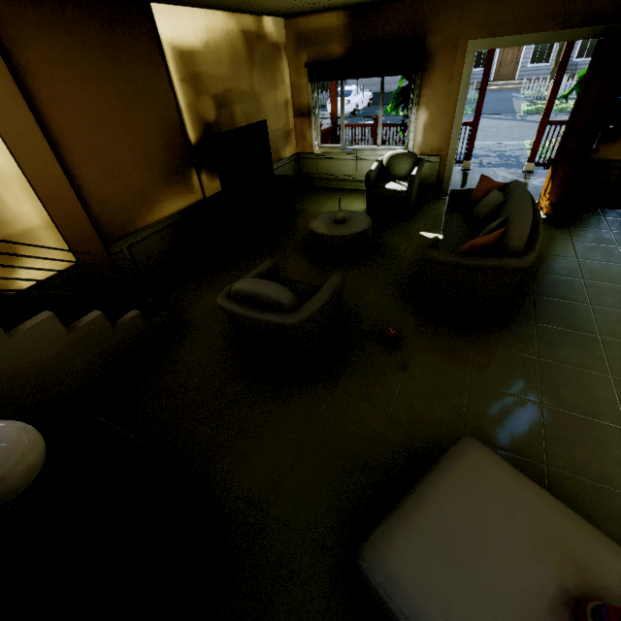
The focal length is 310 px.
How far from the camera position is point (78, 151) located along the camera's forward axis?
3076mm

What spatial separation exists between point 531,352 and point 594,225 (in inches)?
126

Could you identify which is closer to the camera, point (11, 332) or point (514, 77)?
point (11, 332)

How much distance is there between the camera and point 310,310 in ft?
7.45

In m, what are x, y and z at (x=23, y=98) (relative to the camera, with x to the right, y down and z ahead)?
(-2.44, -1.80, 2.64)

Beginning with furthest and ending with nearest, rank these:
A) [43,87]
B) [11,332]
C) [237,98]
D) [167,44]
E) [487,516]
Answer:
[237,98] → [167,44] → [43,87] → [11,332] → [487,516]

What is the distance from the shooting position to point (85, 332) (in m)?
2.55

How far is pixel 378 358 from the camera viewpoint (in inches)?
111

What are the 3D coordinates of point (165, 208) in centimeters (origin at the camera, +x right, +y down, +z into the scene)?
(-191, -135, 409)

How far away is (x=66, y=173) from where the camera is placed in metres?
3.03

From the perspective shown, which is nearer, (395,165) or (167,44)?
(167,44)

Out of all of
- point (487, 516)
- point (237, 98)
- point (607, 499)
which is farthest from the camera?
point (237, 98)

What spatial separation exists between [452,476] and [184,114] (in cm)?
482

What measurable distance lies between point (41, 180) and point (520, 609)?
4352 mm

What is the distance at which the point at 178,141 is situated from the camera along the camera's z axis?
13.3ft

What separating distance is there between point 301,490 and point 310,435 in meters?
0.38

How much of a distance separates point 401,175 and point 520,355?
12.3 feet

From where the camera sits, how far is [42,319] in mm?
2252

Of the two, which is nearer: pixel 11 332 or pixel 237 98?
pixel 11 332

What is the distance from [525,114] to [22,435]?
2088 centimetres

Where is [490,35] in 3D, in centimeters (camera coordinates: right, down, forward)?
(253, -387, 437)

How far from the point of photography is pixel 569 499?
6.06ft

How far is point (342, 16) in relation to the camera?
4969mm
